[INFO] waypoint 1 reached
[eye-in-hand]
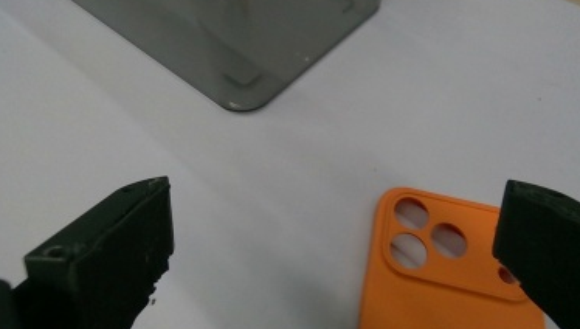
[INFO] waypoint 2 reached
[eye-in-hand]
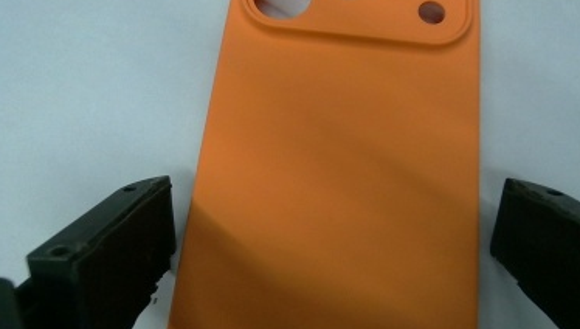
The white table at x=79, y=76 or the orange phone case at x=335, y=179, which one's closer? the orange phone case
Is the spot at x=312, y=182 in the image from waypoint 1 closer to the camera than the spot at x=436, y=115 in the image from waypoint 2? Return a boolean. false
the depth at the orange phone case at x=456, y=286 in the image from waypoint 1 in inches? 5.7 in
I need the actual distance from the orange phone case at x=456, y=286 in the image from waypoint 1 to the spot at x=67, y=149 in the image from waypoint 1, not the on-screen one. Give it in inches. 8.5 in
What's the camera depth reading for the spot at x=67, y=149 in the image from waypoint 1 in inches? 7.7 in
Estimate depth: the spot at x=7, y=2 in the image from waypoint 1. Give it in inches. 10.5 in
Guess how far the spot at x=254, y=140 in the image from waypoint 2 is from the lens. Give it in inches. 3.3 in
